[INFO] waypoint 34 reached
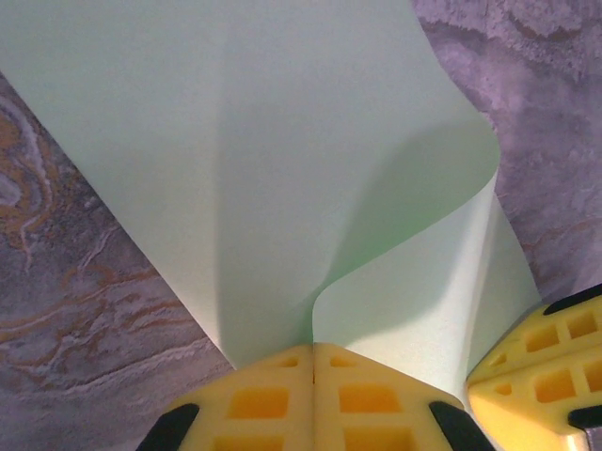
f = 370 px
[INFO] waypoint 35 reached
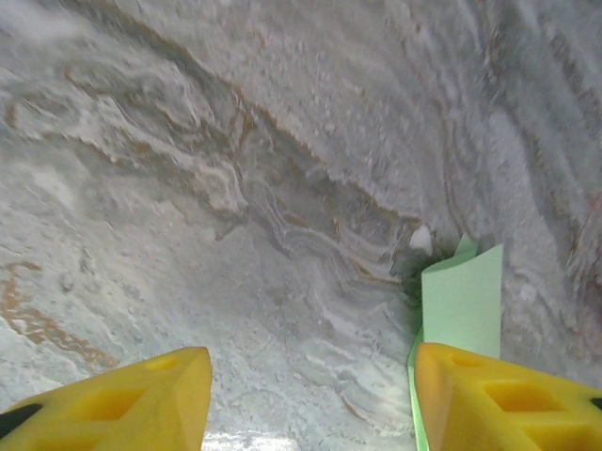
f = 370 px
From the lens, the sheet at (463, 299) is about 0.25 m away.
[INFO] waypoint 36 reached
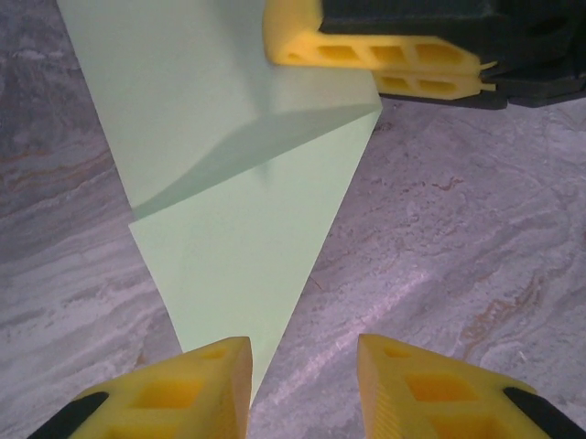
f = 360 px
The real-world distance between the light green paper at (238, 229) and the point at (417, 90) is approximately 0.07 m.
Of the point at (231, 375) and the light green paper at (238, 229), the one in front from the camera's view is the point at (231, 375).
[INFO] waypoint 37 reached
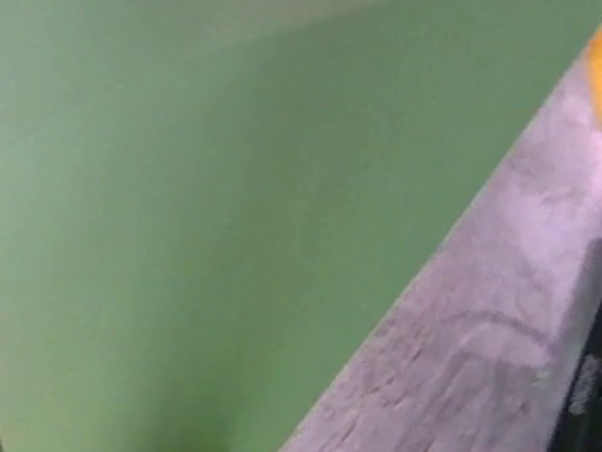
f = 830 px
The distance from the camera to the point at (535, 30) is 0.13 m.
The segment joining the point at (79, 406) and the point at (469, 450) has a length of 0.17 m.
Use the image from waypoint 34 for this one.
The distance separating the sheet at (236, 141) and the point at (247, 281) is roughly 0.03 m.
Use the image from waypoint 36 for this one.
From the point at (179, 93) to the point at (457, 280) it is 0.14 m.
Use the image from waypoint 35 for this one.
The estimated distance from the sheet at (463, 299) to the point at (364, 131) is 0.13 m.
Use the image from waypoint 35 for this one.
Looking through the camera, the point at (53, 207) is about 0.14 m away.
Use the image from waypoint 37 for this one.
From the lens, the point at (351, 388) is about 0.15 m away.
